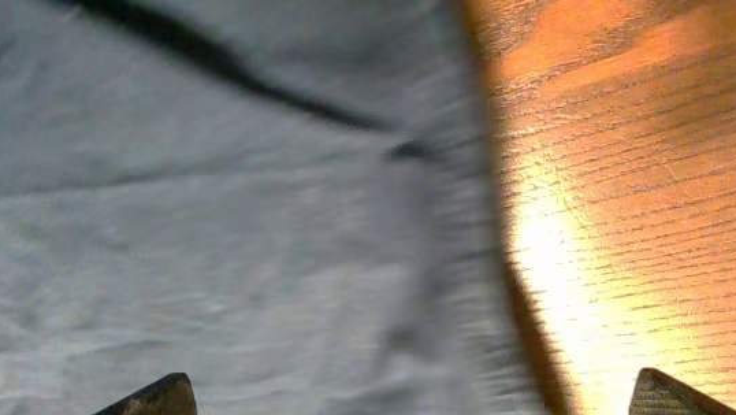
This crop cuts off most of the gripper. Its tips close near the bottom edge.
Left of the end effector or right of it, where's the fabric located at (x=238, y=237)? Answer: Should be left.
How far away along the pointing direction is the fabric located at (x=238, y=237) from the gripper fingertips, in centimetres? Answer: It's 10.0 cm.
